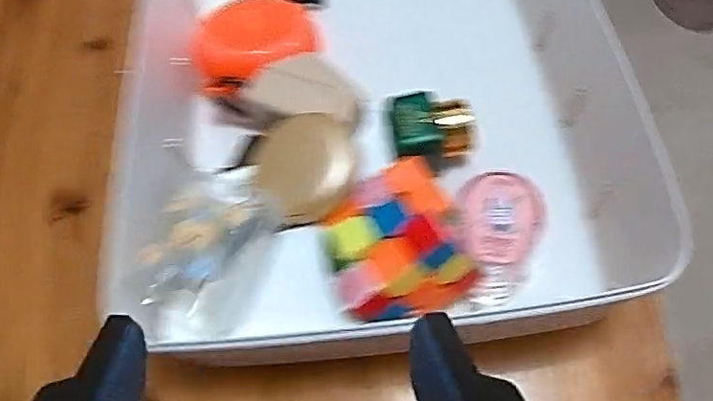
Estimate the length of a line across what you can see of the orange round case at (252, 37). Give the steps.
Real span ≈ 7.8 cm
Edge pixels: (196, 71), (305, 7)
Apparent span = √((305 - 196)² + (71 - 7)²) = 126 px
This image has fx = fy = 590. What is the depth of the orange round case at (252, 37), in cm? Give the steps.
Distance from the camera = focal length × real span / apparent span = 590 × 7.8 / 126 = 36.5 cm
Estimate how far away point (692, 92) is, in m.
1.001
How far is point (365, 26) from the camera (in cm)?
38.7
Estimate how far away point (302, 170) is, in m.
0.263
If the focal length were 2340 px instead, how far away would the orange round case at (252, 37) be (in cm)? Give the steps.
Distance from the camera = focal length × real span / apparent span = 2340 × 7.8 / 126 = 144.9 cm
